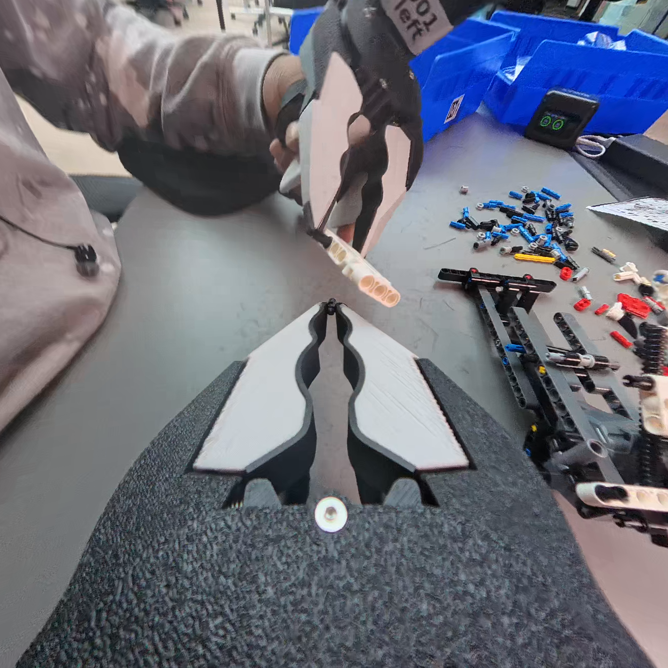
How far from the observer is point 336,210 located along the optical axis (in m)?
0.203

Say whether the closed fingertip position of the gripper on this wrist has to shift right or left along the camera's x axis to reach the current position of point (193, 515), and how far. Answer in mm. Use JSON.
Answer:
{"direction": "left", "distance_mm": 28}

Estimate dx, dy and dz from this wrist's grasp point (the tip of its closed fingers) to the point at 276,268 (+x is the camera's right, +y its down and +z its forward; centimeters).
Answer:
(-5.1, -4.4, 9.6)

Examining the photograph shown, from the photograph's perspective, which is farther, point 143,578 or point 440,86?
point 440,86

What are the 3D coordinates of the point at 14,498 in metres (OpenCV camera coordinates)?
(-0.163, 0.084, 0.143)

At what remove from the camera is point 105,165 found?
1.333 m

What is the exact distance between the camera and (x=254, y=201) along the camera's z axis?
0.298 m

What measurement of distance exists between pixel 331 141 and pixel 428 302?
0.482 ft

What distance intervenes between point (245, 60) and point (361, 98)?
138 mm

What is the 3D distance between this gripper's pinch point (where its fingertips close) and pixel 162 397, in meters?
0.124

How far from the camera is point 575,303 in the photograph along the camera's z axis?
0.827 feet

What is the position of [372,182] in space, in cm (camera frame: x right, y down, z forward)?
(2.3, -9.1, 16.8)

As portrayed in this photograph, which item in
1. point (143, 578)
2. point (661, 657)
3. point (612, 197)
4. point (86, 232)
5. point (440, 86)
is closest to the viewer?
point (143, 578)

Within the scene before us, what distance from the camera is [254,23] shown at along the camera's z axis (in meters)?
3.303

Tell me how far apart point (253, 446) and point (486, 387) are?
0.182 meters

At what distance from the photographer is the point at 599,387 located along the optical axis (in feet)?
0.499

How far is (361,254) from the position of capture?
0.153m

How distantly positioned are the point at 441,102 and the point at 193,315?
41.2 cm

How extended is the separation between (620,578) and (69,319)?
347mm

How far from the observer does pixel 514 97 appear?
452mm

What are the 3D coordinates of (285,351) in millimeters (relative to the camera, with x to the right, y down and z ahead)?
(-17, 6, 100)

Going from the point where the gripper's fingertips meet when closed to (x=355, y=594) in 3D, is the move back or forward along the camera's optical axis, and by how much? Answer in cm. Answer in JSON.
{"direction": "back", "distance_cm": 11.0}

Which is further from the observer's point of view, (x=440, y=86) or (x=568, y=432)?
(x=440, y=86)

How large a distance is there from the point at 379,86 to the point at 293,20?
12.87 inches

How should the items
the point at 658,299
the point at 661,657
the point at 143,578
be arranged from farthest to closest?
1. the point at 658,299
2. the point at 661,657
3. the point at 143,578

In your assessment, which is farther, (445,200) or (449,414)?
(445,200)

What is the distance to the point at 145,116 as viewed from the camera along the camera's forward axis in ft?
0.918
